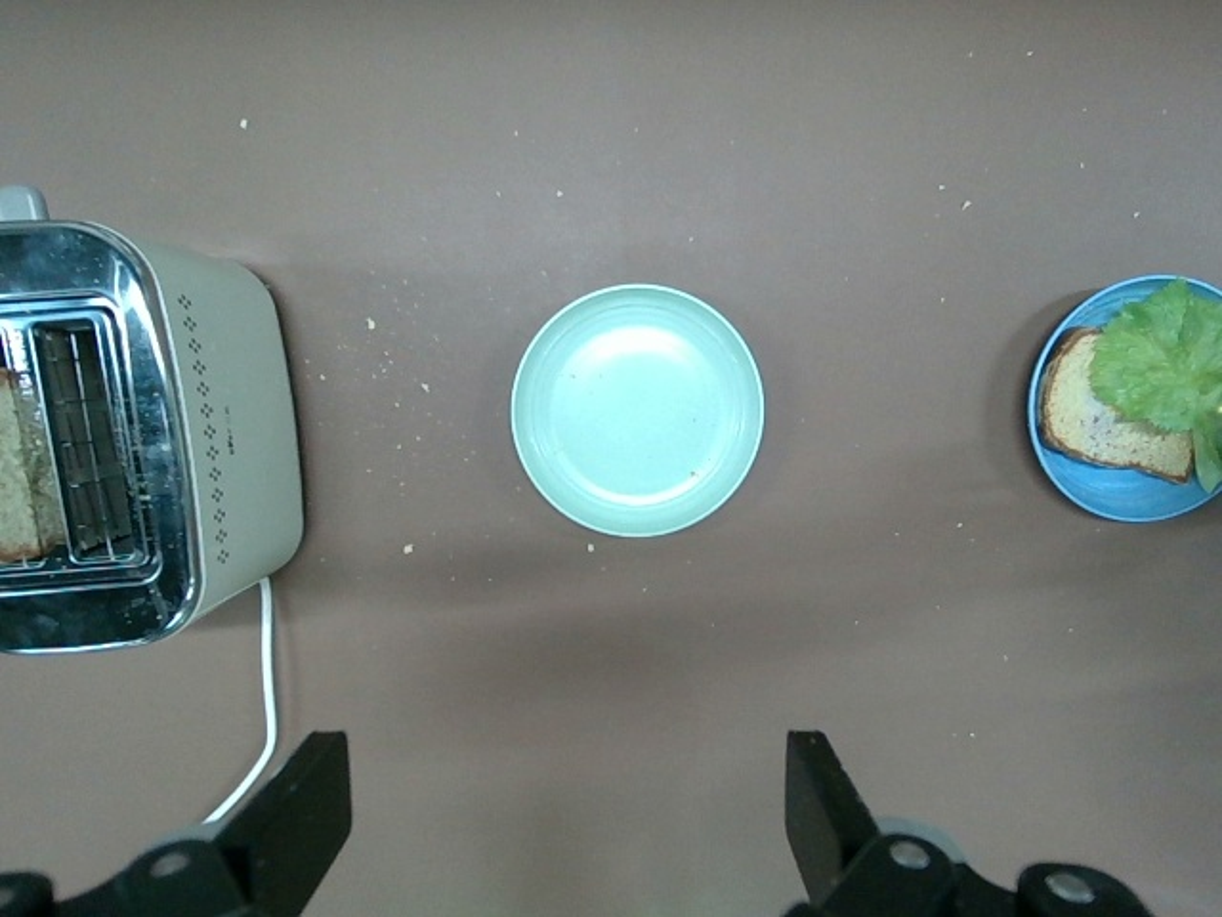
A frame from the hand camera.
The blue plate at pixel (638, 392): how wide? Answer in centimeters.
19.8 centimeters.
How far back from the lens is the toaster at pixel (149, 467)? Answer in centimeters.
42.0 centimeters.
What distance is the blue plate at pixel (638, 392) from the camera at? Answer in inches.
23.5 inches.
